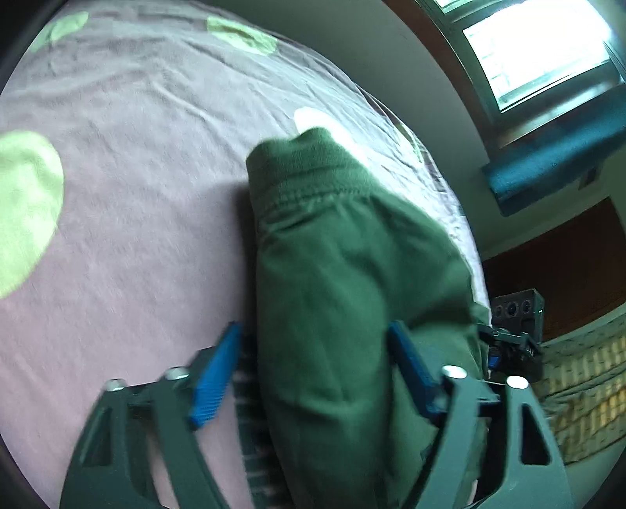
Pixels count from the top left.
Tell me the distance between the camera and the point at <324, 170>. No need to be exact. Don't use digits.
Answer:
eleven centimetres
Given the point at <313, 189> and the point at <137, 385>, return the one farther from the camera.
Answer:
the point at <313, 189>
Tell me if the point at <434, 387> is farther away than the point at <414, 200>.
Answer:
no
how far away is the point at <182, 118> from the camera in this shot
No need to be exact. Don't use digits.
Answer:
twelve centimetres
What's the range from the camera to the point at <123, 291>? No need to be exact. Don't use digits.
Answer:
eight centimetres
